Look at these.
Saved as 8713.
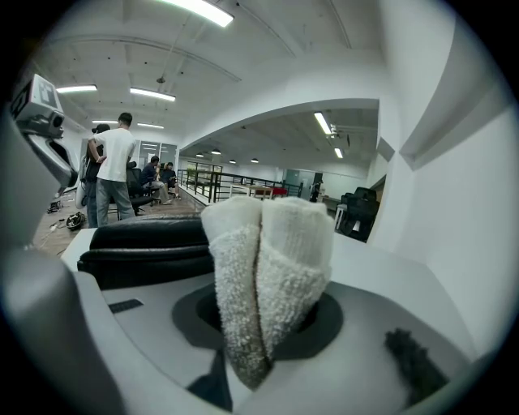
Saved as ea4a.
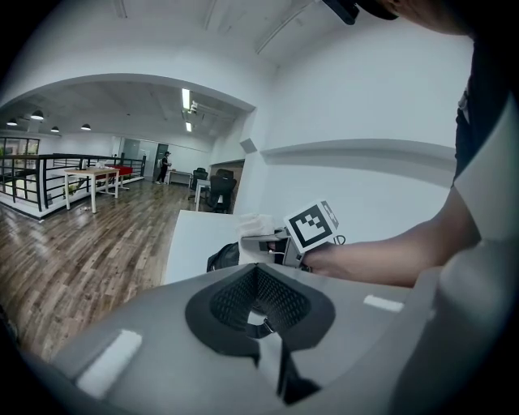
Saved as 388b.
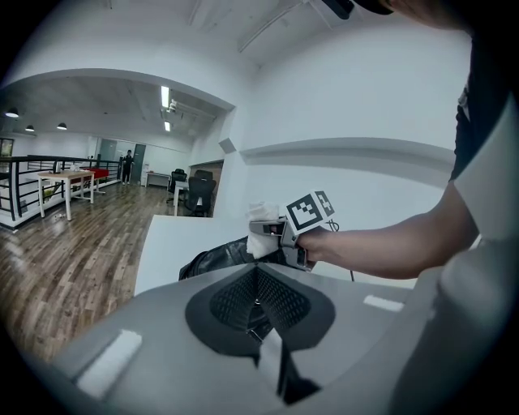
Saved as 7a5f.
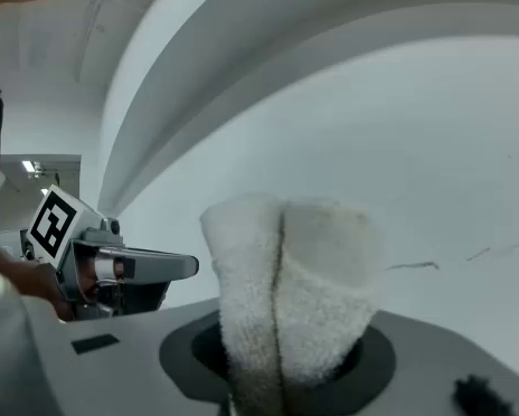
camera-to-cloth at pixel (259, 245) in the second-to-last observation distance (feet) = 1.0
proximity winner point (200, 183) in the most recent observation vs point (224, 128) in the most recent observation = point (224, 128) in the most recent observation
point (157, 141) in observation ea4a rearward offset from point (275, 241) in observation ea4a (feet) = 12.8
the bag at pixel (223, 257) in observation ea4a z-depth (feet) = 1.2
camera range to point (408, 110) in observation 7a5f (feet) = 0.5
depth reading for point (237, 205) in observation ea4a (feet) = 6.5
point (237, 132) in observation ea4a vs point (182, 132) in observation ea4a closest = point (237, 132) in observation ea4a
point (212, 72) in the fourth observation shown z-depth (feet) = 1.1
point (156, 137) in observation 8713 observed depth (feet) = 14.3
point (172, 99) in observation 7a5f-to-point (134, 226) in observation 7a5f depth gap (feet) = 1.6
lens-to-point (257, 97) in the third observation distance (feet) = 4.6
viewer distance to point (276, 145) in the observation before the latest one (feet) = 3.4
